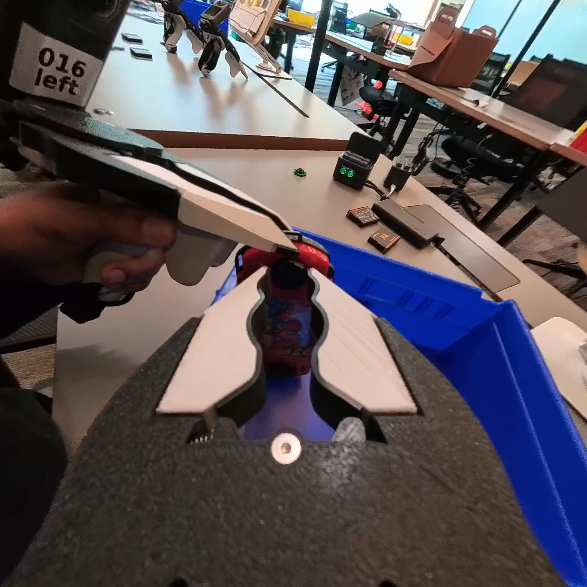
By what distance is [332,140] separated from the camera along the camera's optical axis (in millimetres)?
682

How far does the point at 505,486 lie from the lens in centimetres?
5.0

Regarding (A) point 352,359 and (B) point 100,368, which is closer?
(A) point 352,359

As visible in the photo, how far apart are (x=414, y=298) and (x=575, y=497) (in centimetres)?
17.7

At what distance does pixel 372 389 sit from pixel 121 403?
68 millimetres

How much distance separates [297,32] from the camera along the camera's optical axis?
10.788ft

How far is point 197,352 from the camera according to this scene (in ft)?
0.262

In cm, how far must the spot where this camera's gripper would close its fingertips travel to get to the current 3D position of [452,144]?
222.3

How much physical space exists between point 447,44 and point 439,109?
1.211 feet

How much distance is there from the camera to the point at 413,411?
0.064 meters

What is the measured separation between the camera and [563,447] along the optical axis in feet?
0.571

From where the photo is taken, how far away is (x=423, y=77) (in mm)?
1724

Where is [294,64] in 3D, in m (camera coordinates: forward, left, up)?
(4.944, -0.015, 4.606)

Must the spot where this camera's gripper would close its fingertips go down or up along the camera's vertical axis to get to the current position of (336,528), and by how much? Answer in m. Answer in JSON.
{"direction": "down", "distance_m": 0.054}

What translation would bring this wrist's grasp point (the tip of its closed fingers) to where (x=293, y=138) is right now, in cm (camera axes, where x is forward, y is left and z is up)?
(47.7, 0.0, 38.3)

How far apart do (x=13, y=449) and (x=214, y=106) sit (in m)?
0.771

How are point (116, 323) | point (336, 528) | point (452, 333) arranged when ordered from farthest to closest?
point (452, 333) > point (116, 323) > point (336, 528)

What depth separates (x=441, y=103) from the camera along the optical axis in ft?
5.501

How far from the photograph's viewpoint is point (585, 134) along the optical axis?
1100mm

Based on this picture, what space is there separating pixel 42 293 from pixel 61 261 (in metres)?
0.035

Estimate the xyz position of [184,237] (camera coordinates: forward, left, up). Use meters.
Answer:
(0.140, 0.062, 0.032)

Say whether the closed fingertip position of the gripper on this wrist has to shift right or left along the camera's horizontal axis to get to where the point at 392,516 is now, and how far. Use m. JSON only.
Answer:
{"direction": "right", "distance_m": 0.017}

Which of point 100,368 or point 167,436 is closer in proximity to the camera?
point 167,436

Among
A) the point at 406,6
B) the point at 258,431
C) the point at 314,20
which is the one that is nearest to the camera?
the point at 258,431

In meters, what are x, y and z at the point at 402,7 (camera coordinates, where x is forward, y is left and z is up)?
(4.697, -2.079, 5.455)

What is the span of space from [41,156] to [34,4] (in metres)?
0.063

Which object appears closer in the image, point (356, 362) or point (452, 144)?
point (356, 362)
